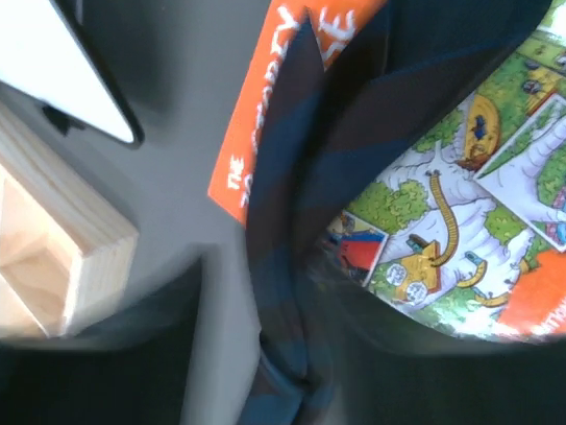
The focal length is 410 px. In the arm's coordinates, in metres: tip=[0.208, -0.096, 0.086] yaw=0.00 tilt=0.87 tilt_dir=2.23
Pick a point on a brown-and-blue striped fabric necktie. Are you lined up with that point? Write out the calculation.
Brown-and-blue striped fabric necktie: at (340, 122)
Spot straight below the gripper: (315, 225)
Gap right in the image ≈ 0.010 m
Gap up in the image ≈ 0.044 m
Image right, in the arm's axes = (cos(yaw), sin(yaw)) = (cos(0.00), sin(0.00)) = (1.000, 0.000)
Image up, in the arm's axes = (-sin(yaw), cos(yaw)) = (0.000, 1.000)
Move = gap right · image right + gap up · image up = 0.010 · (1.000, 0.000) + 0.044 · (0.000, 1.000) = (0.010, 0.044) m
New position = tip + move = (0.208, -0.096) + (0.010, 0.044) = (0.218, -0.052) m
Length of the move = √(0.010² + 0.044²) = 0.045 m
Lined up (within 0.02 m)? 0.045 ≥ 0.02, so no
